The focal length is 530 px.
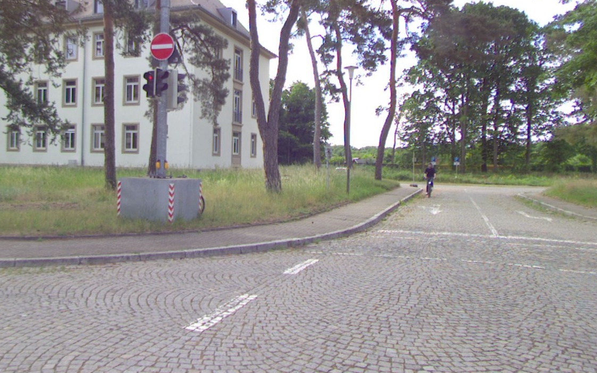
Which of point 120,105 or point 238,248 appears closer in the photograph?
point 238,248

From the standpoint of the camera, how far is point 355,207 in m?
18.7

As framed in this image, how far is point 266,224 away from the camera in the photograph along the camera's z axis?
12687 mm

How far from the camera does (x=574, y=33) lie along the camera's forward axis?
18.9 metres

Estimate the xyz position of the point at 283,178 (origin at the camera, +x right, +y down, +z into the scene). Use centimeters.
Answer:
(-63, -32, 2023)

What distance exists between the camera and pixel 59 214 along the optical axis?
10.4 metres

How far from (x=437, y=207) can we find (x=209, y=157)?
22149 mm

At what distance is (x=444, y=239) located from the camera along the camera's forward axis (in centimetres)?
1198

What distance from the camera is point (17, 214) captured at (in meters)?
10.7

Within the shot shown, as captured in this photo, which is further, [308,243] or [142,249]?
[308,243]

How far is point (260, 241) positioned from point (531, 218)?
35.8ft

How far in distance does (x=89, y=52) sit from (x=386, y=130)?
23253 mm

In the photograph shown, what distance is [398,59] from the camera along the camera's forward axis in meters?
38.7

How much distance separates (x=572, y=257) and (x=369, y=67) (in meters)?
34.9

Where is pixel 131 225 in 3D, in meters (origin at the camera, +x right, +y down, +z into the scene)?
(-3.36, 0.76, 10.28)

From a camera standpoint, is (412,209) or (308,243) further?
(412,209)

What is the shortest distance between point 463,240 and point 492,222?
4395mm

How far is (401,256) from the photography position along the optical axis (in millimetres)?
9355

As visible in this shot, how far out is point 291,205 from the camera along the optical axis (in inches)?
621

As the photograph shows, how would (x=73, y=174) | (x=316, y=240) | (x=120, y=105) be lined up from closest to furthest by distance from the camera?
(x=316, y=240) → (x=73, y=174) → (x=120, y=105)

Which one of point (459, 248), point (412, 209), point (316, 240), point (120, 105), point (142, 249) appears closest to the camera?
point (142, 249)

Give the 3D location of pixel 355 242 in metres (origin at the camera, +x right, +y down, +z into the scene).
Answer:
(1.12, 1.10, 11.15)

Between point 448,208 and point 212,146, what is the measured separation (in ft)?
74.5
